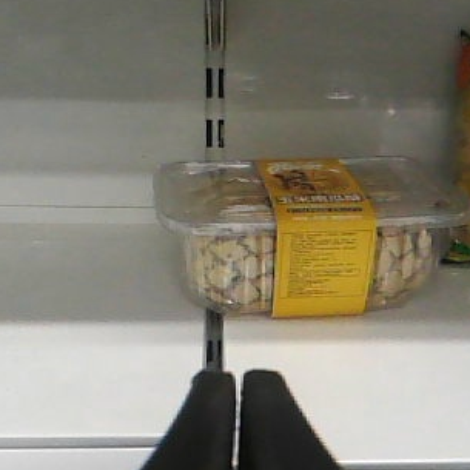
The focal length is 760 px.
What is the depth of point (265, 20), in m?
0.693
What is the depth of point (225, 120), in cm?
73.1
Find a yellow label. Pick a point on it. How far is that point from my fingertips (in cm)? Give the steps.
Where the fingertips would meet: pixel (238, 427), depth: about 12.0 cm
Yellow label: pixel (324, 214), depth: about 54.7 cm
Forward = object depth - fingertip depth = 54.7 - 12.0 = 42.7 cm
Right of the fingertips: about 6.2 cm
Down from the fingertips: about -4.6 cm
Total distance = sqrt(forward^2 + right^2 + down^2) = sqrt(42.7^2 + 6.2^2 + (-4.6)^2) = 43.4 cm
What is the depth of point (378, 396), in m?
0.501
